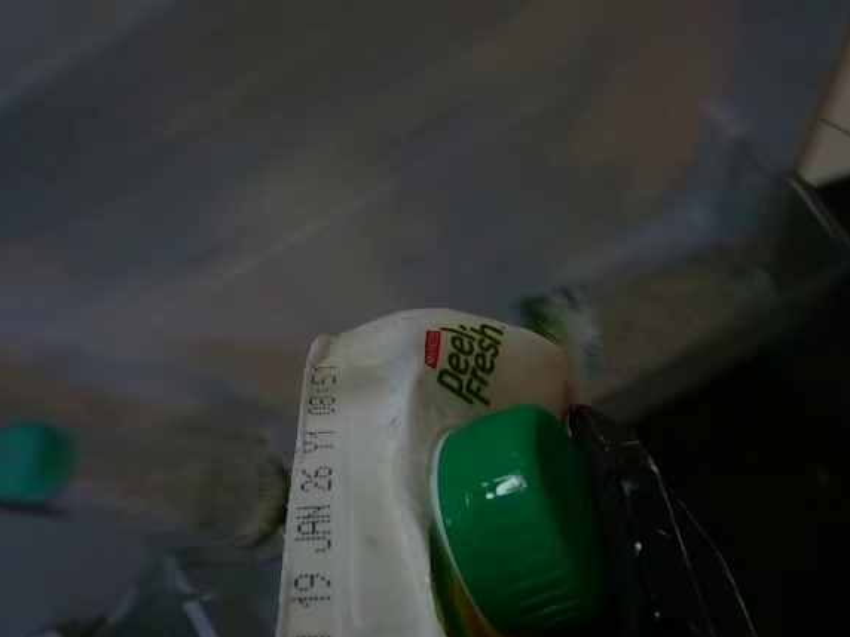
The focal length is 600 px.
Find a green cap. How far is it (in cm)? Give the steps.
Location: (517, 518)
Endpoints: (478, 420), (562, 627)
Apparent span = sqrt((562 - 478)^2 + (627 - 420)^2) = 223 px
Actual span ≈ 2.8 cm
Distance = focal length * actual span / apparent span = 600 * 2.8 / 223 = 7.5 cm
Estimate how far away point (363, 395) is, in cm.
9.3
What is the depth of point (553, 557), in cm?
6.9
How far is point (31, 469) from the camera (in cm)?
21.8
